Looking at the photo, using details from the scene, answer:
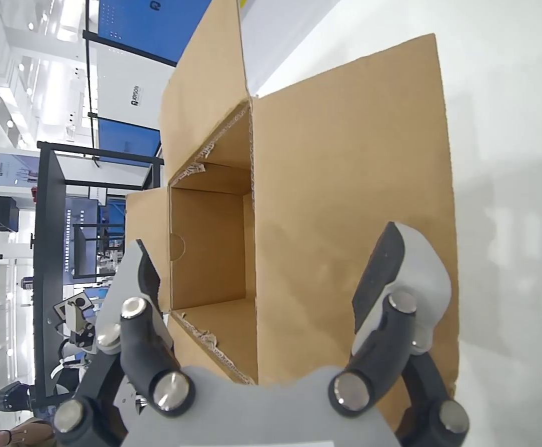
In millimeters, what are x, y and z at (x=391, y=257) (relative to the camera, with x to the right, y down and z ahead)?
(43, 13, 86)

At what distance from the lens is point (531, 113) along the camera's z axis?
0.529 feet

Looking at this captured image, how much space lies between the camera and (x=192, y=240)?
458mm

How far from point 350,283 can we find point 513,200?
0.154 m

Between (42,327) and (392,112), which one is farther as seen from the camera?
(42,327)

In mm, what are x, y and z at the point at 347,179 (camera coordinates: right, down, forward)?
(46, -25, 145)

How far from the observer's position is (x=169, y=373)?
65 millimetres

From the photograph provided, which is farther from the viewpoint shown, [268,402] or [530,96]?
[530,96]

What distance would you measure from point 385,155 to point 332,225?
5.1 cm

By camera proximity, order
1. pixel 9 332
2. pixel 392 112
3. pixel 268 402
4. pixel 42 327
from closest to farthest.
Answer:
pixel 268 402
pixel 392 112
pixel 42 327
pixel 9 332

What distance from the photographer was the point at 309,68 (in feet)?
1.190

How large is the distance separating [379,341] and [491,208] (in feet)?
0.646

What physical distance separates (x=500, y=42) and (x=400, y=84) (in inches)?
5.84

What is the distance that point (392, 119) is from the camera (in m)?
0.129

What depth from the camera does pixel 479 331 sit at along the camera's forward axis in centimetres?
19.3

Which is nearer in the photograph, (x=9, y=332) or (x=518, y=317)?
(x=518, y=317)

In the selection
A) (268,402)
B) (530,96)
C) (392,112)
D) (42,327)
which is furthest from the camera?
(42,327)

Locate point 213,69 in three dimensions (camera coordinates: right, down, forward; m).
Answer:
(-0.061, -0.157, 0.240)

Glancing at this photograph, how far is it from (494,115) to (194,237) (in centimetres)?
44.9

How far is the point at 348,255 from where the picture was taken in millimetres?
145

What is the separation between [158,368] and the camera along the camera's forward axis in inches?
2.55

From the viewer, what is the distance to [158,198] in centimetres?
45.7

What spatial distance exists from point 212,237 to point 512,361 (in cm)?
43.7
